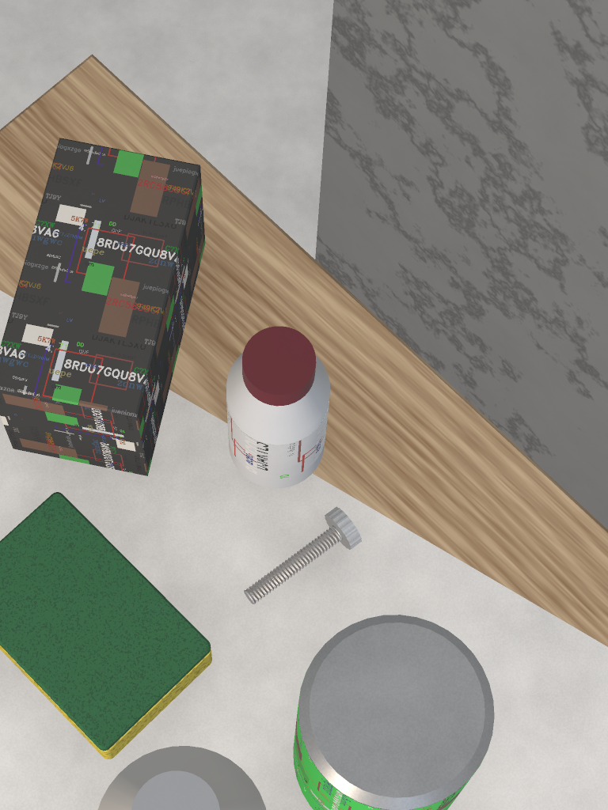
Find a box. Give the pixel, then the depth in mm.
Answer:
(101, 306), 761 mm

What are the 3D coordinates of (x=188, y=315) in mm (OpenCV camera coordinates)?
(-54, -42, 849)

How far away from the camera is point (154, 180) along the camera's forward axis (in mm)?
782

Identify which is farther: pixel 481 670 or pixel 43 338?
pixel 43 338

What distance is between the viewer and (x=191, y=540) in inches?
31.92

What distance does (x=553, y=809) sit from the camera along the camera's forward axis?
30.46 inches

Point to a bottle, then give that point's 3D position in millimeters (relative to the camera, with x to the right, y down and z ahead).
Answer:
(277, 408), at (-11, 1, 740)

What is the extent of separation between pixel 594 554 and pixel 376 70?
0.431 meters

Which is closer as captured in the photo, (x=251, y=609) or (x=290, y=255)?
(x=251, y=609)

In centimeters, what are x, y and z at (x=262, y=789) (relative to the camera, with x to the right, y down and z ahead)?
(-1.8, 16.5, 77.4)

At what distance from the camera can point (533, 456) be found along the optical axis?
1404 mm

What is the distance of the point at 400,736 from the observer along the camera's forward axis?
0.673 m

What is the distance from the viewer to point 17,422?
78.5cm

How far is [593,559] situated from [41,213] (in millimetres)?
289

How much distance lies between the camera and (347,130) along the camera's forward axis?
4.040 feet

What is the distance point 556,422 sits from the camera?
4.328 ft

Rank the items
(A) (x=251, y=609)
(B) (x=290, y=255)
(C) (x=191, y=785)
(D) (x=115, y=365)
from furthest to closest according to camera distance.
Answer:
1. (B) (x=290, y=255)
2. (A) (x=251, y=609)
3. (D) (x=115, y=365)
4. (C) (x=191, y=785)

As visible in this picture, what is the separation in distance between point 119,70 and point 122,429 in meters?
1.193

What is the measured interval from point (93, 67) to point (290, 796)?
14.53 inches
